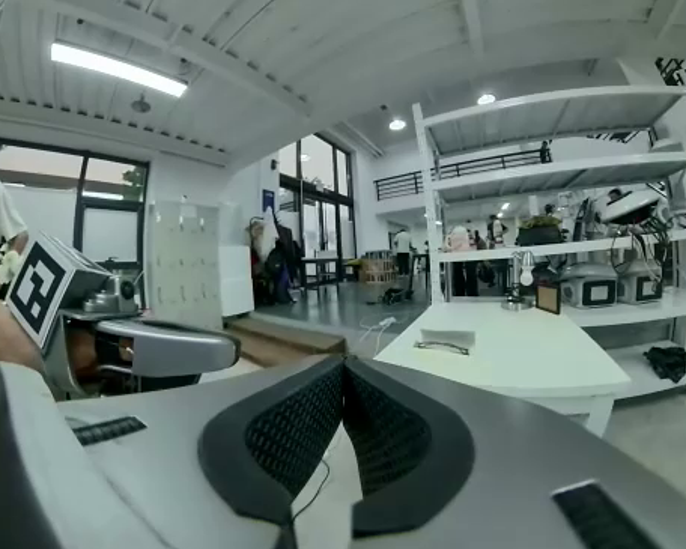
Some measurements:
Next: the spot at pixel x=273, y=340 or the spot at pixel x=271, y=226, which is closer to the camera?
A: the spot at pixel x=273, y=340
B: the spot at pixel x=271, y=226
A
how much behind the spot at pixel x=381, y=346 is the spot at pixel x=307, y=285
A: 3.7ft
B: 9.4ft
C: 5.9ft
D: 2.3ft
B
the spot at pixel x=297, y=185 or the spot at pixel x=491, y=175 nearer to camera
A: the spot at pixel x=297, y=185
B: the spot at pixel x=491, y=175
B
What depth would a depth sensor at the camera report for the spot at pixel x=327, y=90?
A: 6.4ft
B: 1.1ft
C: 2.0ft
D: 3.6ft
A
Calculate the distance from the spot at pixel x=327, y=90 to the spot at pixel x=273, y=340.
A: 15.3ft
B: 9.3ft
B
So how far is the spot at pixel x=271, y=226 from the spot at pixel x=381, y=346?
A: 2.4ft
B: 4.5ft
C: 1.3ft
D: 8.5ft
D
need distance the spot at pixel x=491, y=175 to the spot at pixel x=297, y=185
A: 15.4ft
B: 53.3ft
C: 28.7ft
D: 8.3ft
A
